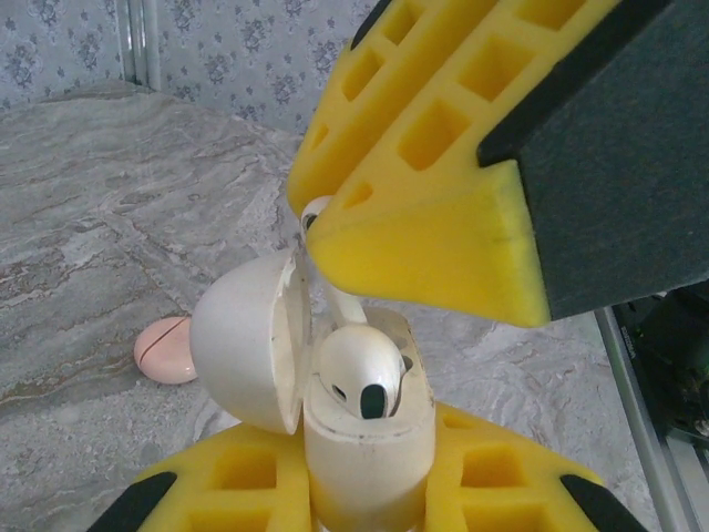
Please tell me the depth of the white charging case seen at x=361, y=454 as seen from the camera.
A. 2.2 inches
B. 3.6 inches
A
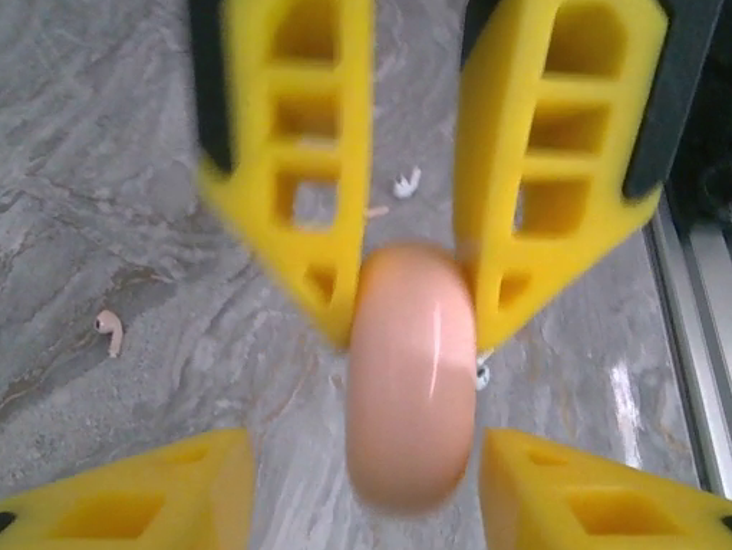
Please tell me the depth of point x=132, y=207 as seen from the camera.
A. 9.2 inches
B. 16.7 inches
B
